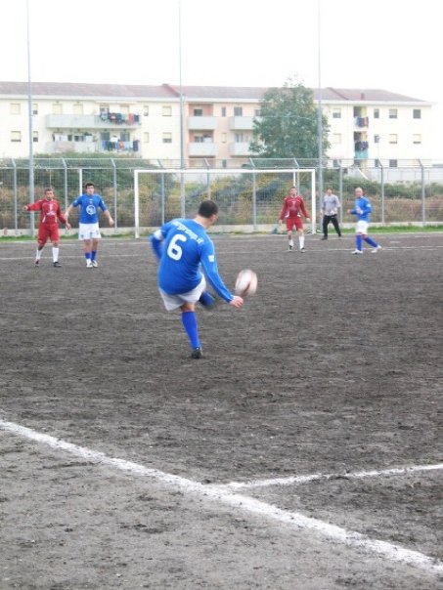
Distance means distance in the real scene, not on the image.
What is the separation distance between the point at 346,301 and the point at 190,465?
34.5 feet

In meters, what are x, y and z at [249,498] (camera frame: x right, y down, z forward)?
(0.15, 1.07, 5.48)

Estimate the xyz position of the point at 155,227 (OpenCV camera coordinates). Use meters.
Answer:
(-2.88, -2.94, 45.34)

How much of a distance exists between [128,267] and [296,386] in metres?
16.1

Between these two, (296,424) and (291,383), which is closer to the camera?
(296,424)

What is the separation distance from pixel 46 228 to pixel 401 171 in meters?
29.1

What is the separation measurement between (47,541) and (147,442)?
2163 millimetres

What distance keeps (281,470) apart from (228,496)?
2.27ft

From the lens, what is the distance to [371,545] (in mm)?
4672

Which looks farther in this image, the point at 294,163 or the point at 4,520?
the point at 294,163

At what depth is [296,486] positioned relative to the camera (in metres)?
5.73

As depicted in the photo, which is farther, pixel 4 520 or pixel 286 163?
pixel 286 163

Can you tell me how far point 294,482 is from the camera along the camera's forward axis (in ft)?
19.2

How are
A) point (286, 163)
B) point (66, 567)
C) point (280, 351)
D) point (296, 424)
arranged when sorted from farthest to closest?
point (286, 163)
point (280, 351)
point (296, 424)
point (66, 567)

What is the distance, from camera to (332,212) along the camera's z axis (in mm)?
37875

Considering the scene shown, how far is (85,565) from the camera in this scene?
14.5ft

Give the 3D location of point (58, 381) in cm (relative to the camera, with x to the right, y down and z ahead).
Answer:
(-148, 79, 950)

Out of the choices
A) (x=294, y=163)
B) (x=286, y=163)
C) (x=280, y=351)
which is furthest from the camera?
(x=286, y=163)

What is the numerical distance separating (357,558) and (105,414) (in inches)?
146

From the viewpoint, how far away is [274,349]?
37.7ft

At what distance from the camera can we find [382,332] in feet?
41.7

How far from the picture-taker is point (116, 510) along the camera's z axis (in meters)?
5.25

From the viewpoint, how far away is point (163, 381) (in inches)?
372
